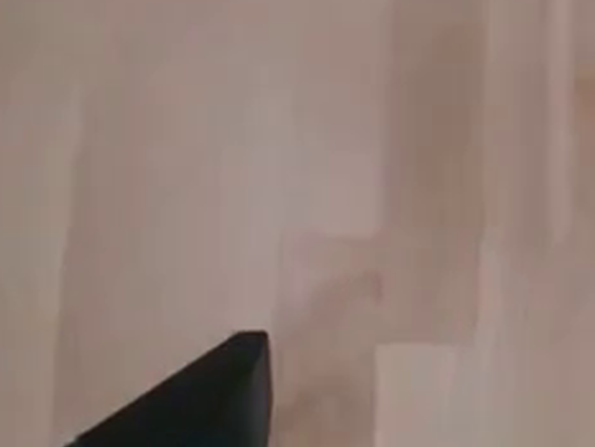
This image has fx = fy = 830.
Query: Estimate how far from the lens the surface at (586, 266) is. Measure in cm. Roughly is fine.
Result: 39 cm
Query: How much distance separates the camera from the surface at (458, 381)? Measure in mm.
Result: 379 mm
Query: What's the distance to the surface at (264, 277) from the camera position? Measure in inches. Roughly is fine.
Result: 15 in
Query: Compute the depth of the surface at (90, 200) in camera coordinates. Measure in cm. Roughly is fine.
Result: 38 cm
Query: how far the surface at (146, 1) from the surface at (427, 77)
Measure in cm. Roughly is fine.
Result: 14 cm
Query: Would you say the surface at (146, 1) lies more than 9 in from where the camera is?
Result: yes
